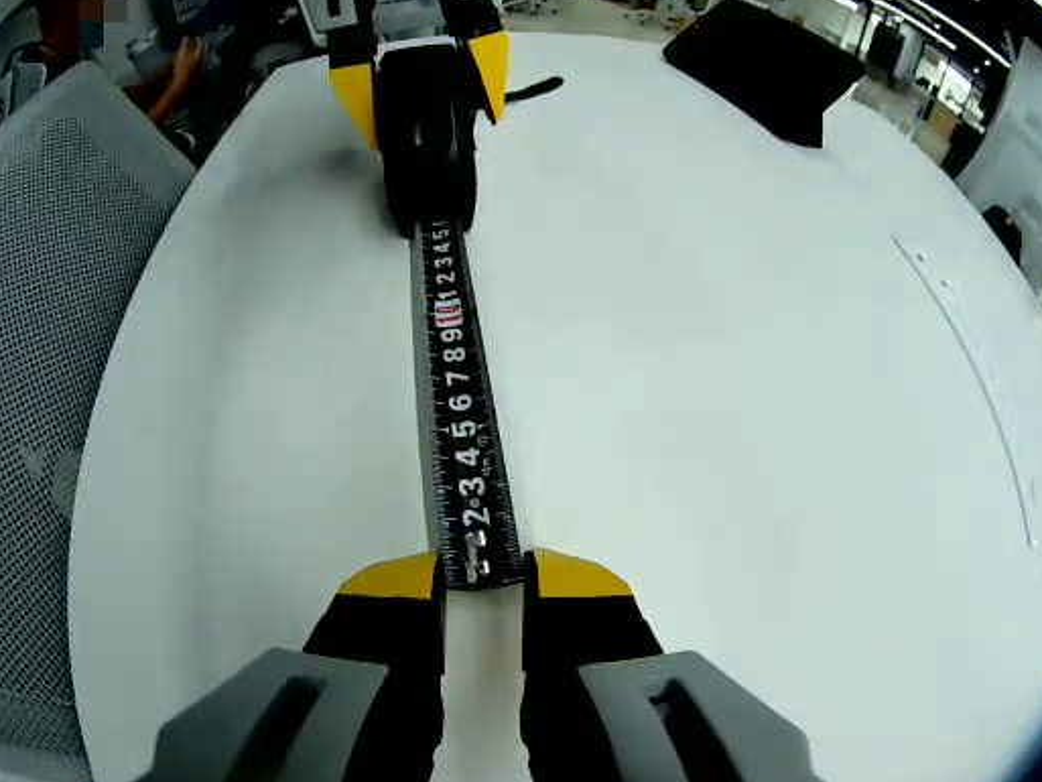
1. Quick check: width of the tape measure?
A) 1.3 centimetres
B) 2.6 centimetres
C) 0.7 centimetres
B
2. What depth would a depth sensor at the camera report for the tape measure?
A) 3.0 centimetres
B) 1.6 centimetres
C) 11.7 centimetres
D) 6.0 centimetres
C
